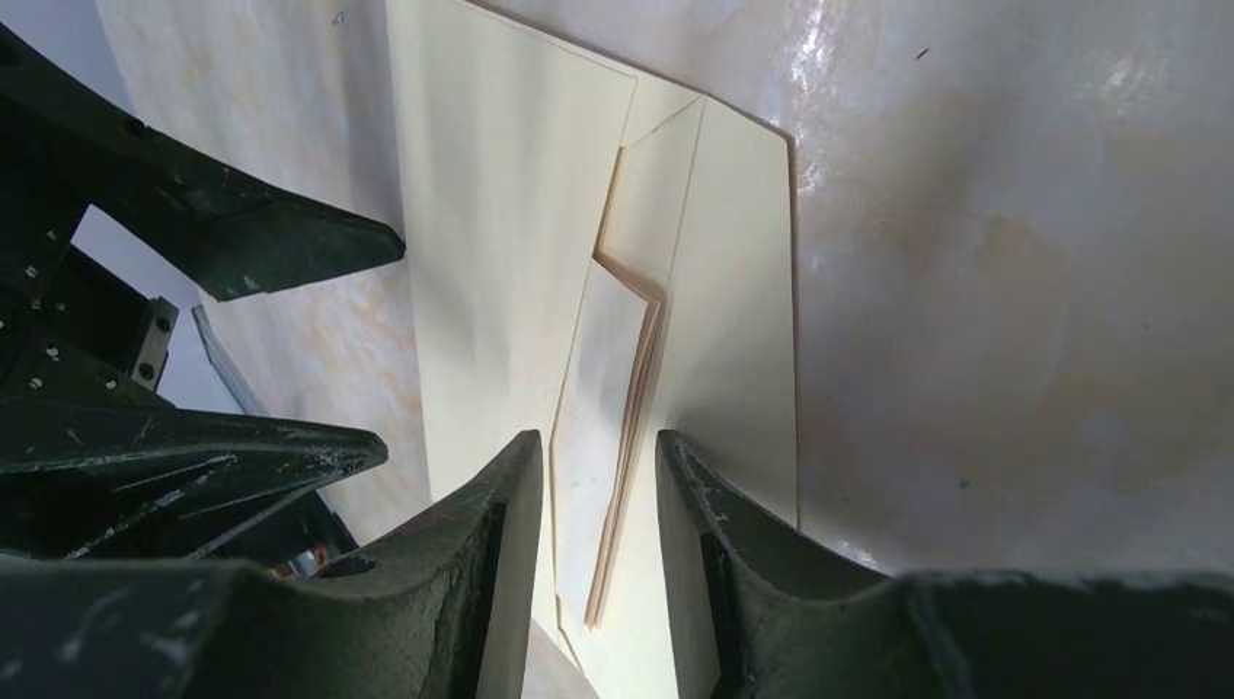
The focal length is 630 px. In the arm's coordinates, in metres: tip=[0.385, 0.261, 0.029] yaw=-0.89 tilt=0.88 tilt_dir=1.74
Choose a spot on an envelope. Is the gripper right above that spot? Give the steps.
Envelope: at (579, 166)
Where the gripper would land: (629, 425)
Offset right in the image ≈ -0.016 m
Offset up in the image ≈ 0.059 m
Image right, in the arm's axes = (cos(yaw), sin(yaw)) = (cos(-0.89), sin(-0.89)) = (0.629, -0.777)
Image up, in the arm's axes = (-sin(yaw), cos(yaw)) = (0.777, 0.629)
Move = offset right × image right + offset up × image up = -0.016 × (0.629, -0.777) + 0.059 × (0.777, 0.629) = (0.036, 0.050) m
New position = tip + move = (0.385, 0.261) + (0.036, 0.050) = (0.421, 0.311) m
Distance to move = √(0.036² + 0.050²) = 0.062 m
Lined up (within 0.02 m)? 0.062 ≥ 0.02, so no
